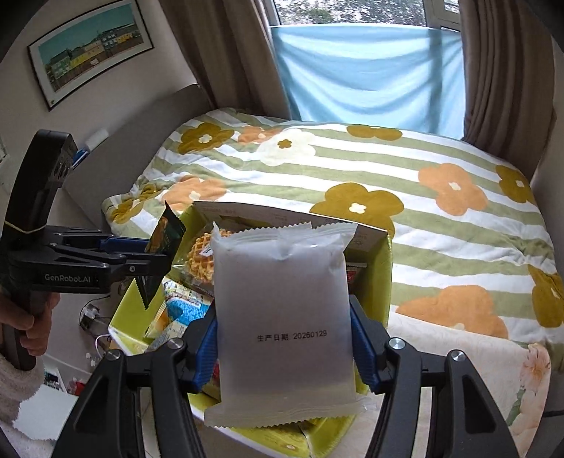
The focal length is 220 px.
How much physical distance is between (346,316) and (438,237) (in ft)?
1.77

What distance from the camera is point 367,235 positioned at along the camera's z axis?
0.701 feet

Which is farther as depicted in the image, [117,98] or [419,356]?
[117,98]

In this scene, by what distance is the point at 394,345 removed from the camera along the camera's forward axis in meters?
0.07

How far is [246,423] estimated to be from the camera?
0.07 metres

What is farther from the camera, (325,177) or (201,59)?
(201,59)

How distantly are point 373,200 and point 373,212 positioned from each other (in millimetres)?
51

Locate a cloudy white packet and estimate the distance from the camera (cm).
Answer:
(283, 304), 8.3 cm

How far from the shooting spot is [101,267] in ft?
0.36

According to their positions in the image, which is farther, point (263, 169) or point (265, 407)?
point (263, 169)

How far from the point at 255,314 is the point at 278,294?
1.2cm

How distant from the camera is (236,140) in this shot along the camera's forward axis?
96.8 cm

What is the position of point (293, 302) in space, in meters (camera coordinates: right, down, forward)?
(0.005, 0.028, 0.083)

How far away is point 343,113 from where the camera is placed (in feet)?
3.56

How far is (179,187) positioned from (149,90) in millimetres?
712

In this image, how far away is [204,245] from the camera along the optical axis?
26.2 centimetres

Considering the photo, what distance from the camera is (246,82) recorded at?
114.8cm

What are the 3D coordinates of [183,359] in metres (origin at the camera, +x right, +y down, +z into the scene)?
(-0.036, 0.047, 0.066)
